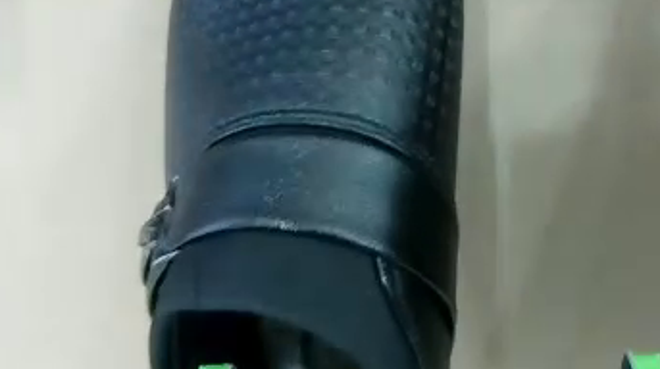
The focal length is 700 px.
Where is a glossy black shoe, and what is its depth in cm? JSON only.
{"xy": [303, 231], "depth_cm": 13.7}
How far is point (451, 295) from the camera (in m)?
0.151
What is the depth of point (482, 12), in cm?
21.2
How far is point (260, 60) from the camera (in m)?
0.159
